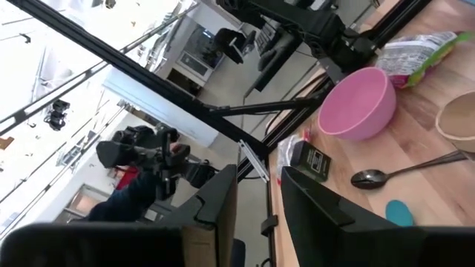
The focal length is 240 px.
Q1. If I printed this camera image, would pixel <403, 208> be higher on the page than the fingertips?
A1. no

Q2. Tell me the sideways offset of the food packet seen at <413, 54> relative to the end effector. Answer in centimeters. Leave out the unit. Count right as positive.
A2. 29.1

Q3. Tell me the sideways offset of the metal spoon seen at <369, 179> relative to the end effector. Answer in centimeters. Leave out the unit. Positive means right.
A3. 20.5

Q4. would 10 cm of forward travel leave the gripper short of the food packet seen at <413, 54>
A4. yes

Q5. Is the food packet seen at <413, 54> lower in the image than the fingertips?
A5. no

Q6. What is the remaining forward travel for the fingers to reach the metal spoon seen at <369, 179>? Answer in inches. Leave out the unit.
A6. 9.7

